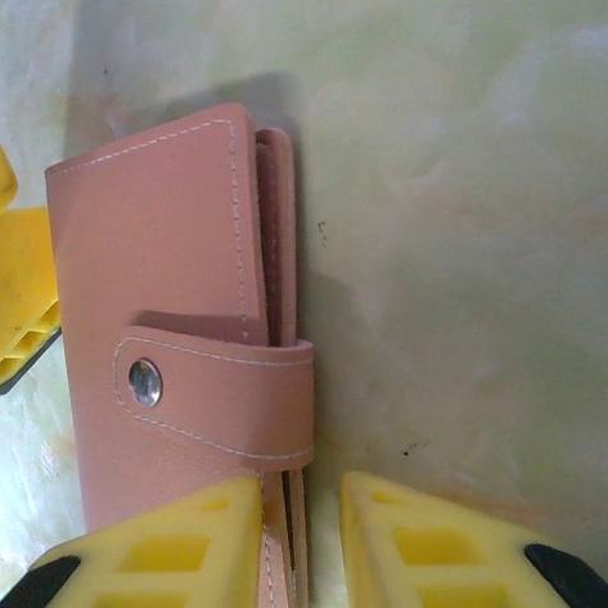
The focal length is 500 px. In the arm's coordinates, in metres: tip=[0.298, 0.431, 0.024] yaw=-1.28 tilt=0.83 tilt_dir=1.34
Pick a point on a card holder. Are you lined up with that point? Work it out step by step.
Card holder: at (152, 275)
Where the gripper would land, going straight down: (301, 495)
Error right in the image: about -0.030 m
Error up in the image: about 0.042 m
Image right, in the arm's axes = (cos(yaw), sin(yaw)) = (cos(-1.28), sin(-1.28)) = (0.287, -0.958)
Image up, in the arm's axes = (-sin(yaw), cos(yaw)) = (0.958, 0.287)
Move = error right * image right + error up * image up = -0.030 * (0.287, -0.958) + 0.042 * (0.958, 0.287) = (0.032, 0.041) m
Goal = tip + move = (0.298, 0.431) + (0.032, 0.041) = (0.330, 0.472) m
Distance to move = sqrt(0.032^2 + 0.041^2) = 0.052 m
Lined up (within 0.02 m)? 0.052 >= 0.02, so no
